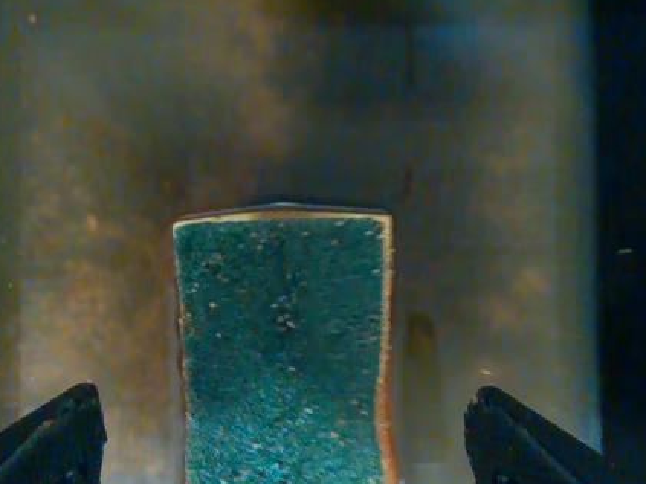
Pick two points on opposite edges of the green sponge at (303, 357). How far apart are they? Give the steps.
Real span ~ 4.9 cm
Edges: (180, 360), (388, 355)
Span in the image = sqrt((388 - 180)**2 + (360 - 355)**2) = 208 px
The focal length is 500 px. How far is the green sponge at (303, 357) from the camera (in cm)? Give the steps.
Depth = focal length * real span / span in the image = 500 * 4.9 / 208 = 11.8 cm
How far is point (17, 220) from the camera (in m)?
0.146
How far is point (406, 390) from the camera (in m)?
0.141
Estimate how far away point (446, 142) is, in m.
0.142
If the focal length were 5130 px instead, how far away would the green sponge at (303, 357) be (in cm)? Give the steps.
Depth = focal length * real span / span in the image = 5130 * 4.9 / 208 = 120.9 cm
